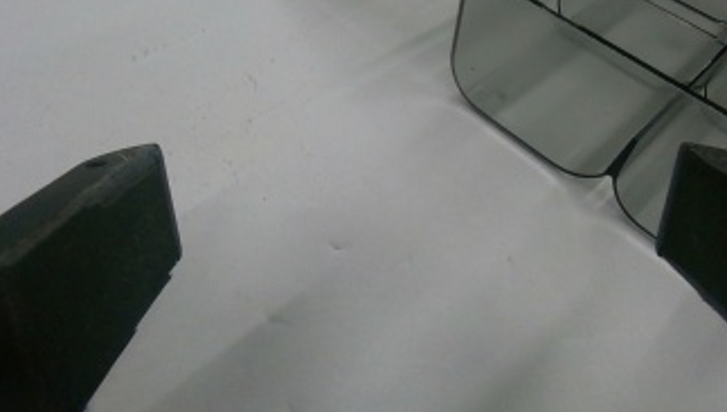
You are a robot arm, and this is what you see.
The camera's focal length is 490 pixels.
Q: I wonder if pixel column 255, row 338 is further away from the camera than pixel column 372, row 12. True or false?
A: false
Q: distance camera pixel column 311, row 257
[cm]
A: 12.5 cm
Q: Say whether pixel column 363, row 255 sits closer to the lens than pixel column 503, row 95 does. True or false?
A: true
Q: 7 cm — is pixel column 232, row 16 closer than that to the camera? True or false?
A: false
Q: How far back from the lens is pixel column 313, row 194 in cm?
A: 13.6 cm
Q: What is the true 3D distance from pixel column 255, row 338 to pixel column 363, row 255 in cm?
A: 3.3 cm
